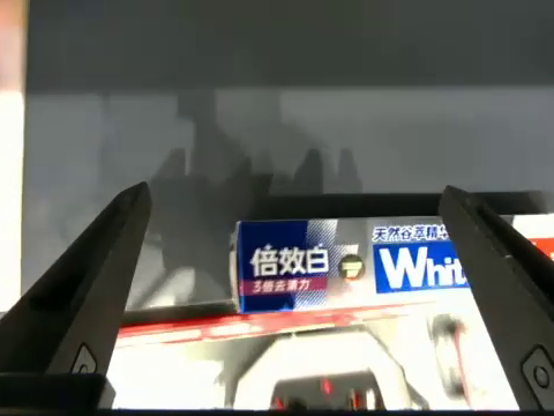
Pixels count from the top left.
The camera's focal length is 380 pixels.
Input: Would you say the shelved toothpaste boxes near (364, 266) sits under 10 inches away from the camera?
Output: Yes.
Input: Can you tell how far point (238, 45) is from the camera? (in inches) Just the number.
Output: 9.8
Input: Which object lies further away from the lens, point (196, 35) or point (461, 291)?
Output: point (196, 35)
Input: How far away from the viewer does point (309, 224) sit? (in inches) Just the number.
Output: 7.2
